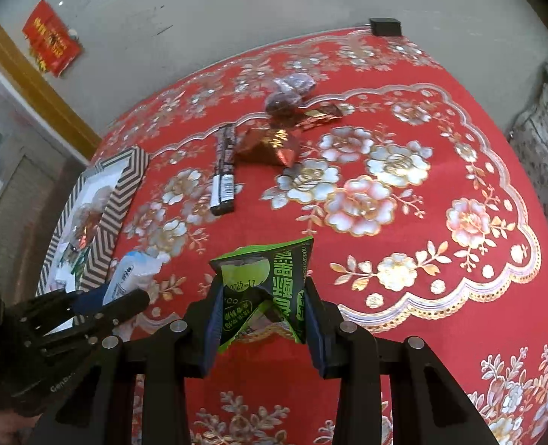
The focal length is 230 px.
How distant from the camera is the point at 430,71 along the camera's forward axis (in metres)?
0.245

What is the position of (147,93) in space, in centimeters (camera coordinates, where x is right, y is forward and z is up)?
(-37.3, 54.6, 39.4)

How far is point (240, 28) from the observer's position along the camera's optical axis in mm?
416

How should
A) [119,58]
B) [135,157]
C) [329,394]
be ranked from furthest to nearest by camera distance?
1. [119,58]
2. [135,157]
3. [329,394]

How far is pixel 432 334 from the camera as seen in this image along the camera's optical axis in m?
0.123

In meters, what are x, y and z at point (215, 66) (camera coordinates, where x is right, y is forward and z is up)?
(-0.138, 0.470, 0.388)

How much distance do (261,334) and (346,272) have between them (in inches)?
3.13

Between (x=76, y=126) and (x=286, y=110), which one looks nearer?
(x=286, y=110)

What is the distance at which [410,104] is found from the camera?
22.4cm

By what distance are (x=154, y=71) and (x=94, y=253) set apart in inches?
21.49

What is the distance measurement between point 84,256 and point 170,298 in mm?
197

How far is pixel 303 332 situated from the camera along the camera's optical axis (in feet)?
0.304

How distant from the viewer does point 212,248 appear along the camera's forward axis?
0.214 metres

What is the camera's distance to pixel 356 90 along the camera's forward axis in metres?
0.262

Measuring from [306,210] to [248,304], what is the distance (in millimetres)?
120

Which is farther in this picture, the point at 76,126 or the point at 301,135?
the point at 76,126

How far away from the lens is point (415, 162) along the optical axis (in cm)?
18.8

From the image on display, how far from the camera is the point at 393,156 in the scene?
0.199 meters

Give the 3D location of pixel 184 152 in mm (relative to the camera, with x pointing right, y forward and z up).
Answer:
(-129, 311, 102)

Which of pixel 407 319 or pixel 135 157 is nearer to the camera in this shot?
pixel 407 319

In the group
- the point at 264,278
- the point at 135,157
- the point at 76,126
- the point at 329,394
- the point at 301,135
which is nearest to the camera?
the point at 264,278

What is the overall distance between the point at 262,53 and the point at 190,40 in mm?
203

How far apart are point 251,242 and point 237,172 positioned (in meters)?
0.090
